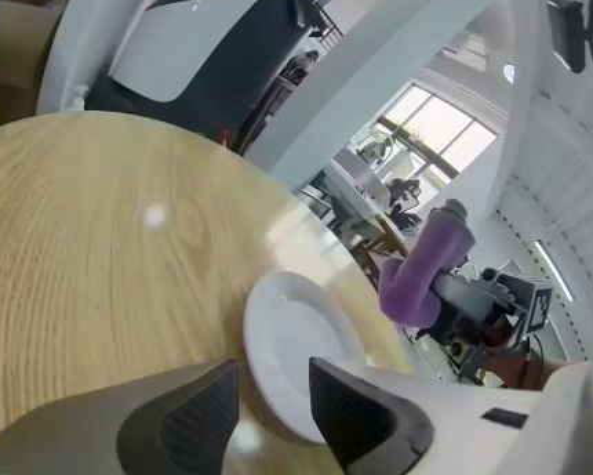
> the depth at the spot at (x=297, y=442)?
I'd say 10.7 cm.
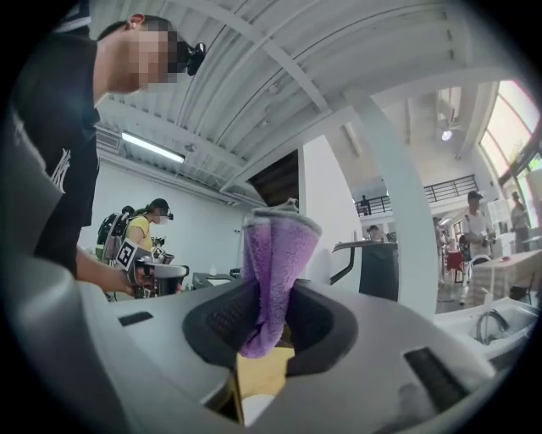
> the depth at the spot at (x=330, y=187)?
I'd say 194.3 cm.
